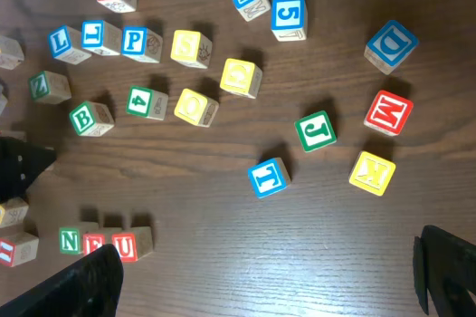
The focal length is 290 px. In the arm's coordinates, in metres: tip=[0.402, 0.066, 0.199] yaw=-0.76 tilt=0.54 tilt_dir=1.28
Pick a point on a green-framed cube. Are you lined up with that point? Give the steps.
Green-framed cube: at (318, 136)
Spot straight below the gripper: (315, 196)
Gap right in the image: about 0.006 m
Gap up in the image: about 0.057 m
Image right, in the arm's axes = (cos(yaw), sin(yaw)) = (cos(-0.76), sin(-0.76)) = (0.725, -0.689)
Image up, in the arm's axes = (-sin(yaw), cos(yaw)) = (0.689, 0.725)
Move = gap right * image right + gap up * image up = 0.006 * (0.725, -0.689) + 0.057 * (0.689, 0.725) = (0.044, 0.037) m
New position = tip + move = (0.402, 0.066) + (0.044, 0.037) = (0.446, 0.103) m
Length of the move = sqrt(0.044^2 + 0.037^2) = 0.057 m
Lined up (within 0.02 m)? 0.057 >= 0.02, so no
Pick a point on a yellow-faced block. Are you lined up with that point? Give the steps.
Yellow-faced block: at (374, 168)
Spot straight below the gripper: (315, 196)
Gap right in the image: about 0.053 m
Gap up in the image: about 0.028 m
Image right, in the arm's axes = (cos(yaw), sin(yaw)) = (cos(-0.76), sin(-0.76)) = (0.725, -0.689)
Image up, in the arm's axes = (-sin(yaw), cos(yaw)) = (0.689, 0.725)
Move = gap right * image right + gap up * image up = 0.053 * (0.725, -0.689) + 0.028 * (0.689, 0.725) = (0.058, -0.016) m
New position = tip + move = (0.402, 0.066) + (0.058, -0.016) = (0.460, 0.050) m
Length of the move = sqrt(0.058^2 + (-0.016)^2) = 0.060 m
Lined up (within 0.02 m)? 0.060 >= 0.02, so no
